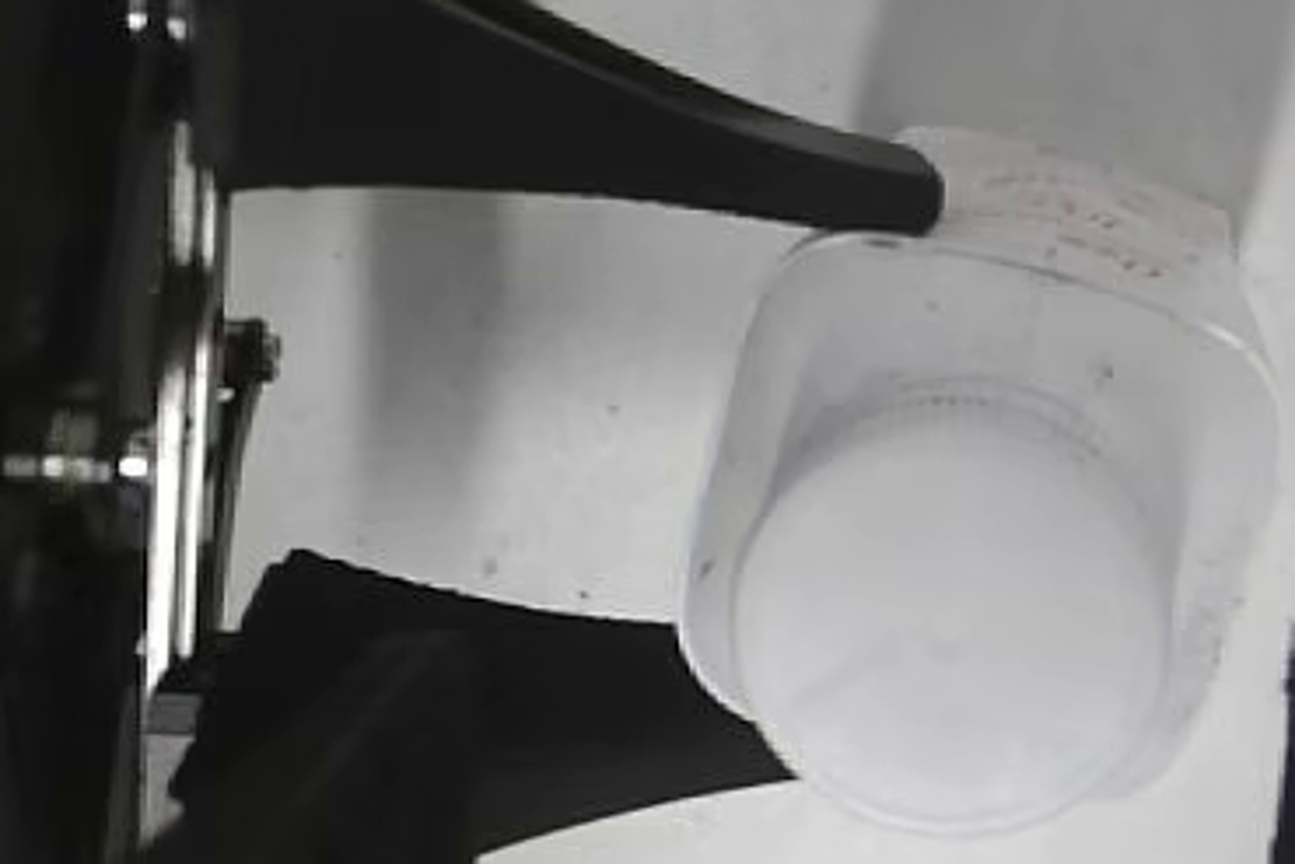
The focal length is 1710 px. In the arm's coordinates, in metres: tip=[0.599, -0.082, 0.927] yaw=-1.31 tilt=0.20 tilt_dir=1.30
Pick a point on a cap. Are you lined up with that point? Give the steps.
Cap: pixel (939, 613)
Spot straight below the gripper: (921, 623)
Offset right in the image: about 0.001 m
Offset up in the image: about 0.001 m
Image right, in the arm's axes = (cos(yaw), sin(yaw)) = (cos(-1.31), sin(-1.31)) = (0.258, -0.966)
Image up, in the arm's axes = (-sin(yaw), cos(yaw)) = (0.966, 0.258)
Move = offset right * image right + offset up * image up = 0.001 * (0.258, -0.966) + 0.001 * (0.966, 0.258) = (0.001, -0.001) m
Goal = tip + move = (0.599, -0.082) + (0.001, -0.001) = (0.600, -0.083) m
Length of the move = sqrt(0.001^2 + (-0.001)^2) = 0.001 m
Lined up (within 0.02 m)? 0.001 < 0.02, so yes
